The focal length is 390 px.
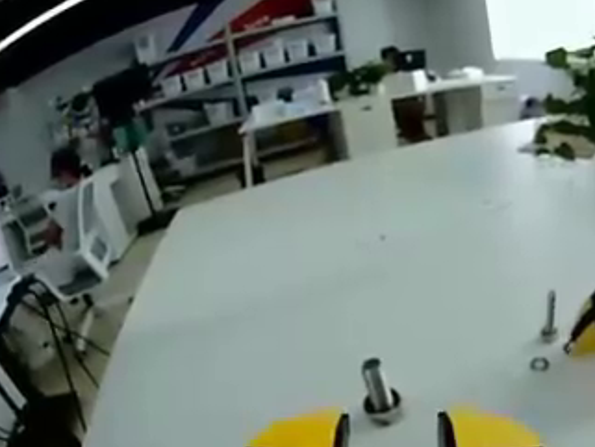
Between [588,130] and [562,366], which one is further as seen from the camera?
[588,130]

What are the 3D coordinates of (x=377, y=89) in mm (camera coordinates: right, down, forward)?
(665, -1185, 3288)

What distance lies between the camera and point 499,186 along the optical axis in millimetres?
741

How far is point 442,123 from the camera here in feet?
12.914

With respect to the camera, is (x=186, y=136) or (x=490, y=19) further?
(x=186, y=136)

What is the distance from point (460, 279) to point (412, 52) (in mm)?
3747

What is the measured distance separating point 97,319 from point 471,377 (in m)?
2.750

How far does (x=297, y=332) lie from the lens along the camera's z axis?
0.488 metres

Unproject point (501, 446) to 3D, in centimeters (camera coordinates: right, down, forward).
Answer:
(4.8, 5.6, 7.7)

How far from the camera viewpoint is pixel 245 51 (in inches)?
207.42

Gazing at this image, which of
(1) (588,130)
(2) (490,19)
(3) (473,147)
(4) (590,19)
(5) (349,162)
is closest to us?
(1) (588,130)

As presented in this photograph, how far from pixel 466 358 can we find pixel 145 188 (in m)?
4.040

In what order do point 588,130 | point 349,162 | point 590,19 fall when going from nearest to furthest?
1. point 588,130
2. point 349,162
3. point 590,19

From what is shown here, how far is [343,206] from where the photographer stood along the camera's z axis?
0.859 metres

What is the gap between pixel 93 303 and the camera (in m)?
2.707

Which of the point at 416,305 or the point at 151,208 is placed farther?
the point at 151,208

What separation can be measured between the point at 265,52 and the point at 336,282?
17.261 feet

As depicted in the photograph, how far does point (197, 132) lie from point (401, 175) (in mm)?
4906

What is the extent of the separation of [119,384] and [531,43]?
4.010 metres

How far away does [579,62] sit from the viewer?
2.395 ft

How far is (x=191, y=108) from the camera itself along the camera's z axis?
5429mm

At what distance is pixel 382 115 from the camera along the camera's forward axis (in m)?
3.030

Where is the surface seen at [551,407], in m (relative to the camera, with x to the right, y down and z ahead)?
(0.215, 0.164, 0.264)
